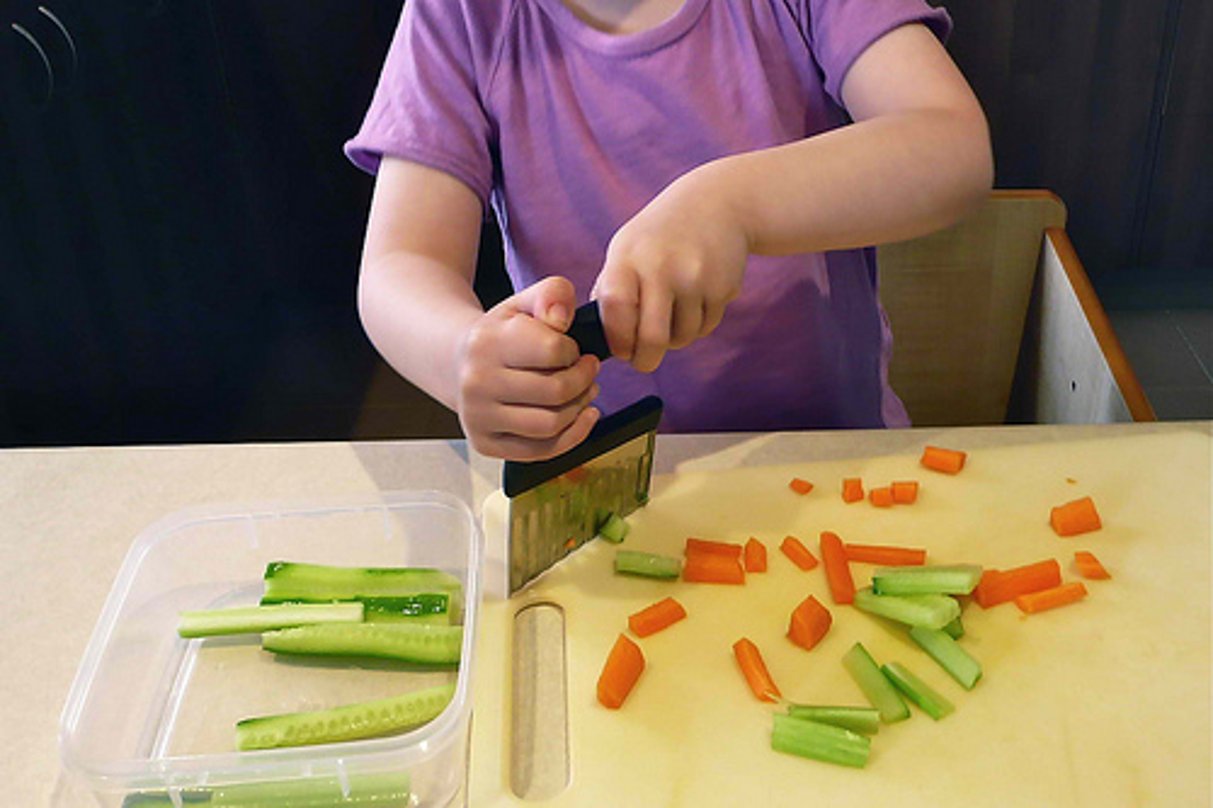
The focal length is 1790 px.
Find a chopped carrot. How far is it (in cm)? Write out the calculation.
Location: (1017, 583)
Endpoints: (974, 595), (1058, 568)
Size in the image = √((1058 − 974)² + (595 − 568)²) = 88 px
True size ≈ 3.7 cm
Distance from the camera = focal length × true size / size in the image = 1790 × 3.7 / 88 = 75.3 cm
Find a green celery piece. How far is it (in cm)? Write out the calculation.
Location: (910, 607)
Endpoints: (855, 600), (959, 615)
Size in the image = √((959 − 855)² + (615 − 600)²) = 105 px
True size ≈ 4.3 cm
Distance from the camera = focal length × true size / size in the image = 1790 × 4.3 / 105 = 73.3 cm
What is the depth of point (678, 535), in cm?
79.2
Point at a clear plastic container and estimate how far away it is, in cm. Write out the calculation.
Location: (226, 683)
Endpoints: (61, 721), (479, 581)
Size in the image = √((479 − 61)² + (721 − 581)²) = 441 px
True size ≈ 17.9 cm
Distance from the camera = focal length × true size / size in the image = 1790 × 17.9 / 441 = 72.7 cm
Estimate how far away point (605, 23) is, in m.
0.88
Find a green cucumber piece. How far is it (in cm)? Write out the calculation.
Location: (343, 721)
Endpoints: (236, 741), (450, 702)
Size in the image = √((450 − 236)² + (741 − 702)²) = 218 px
True size ≈ 8.5 cm
Distance from the camera = focal length × true size / size in the image = 1790 × 8.5 / 218 = 69.8 cm
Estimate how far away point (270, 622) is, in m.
0.74
